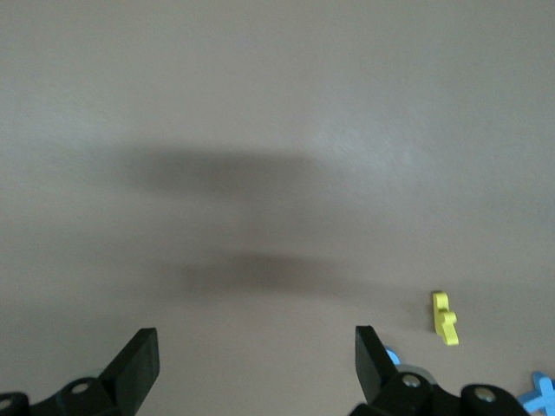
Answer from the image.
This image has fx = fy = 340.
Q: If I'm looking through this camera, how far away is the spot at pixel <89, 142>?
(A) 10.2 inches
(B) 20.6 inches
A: (A)
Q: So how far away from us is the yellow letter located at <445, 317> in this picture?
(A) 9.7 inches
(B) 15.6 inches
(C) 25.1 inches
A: (A)
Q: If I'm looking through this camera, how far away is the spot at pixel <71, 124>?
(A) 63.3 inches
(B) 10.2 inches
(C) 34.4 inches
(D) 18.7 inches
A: (B)
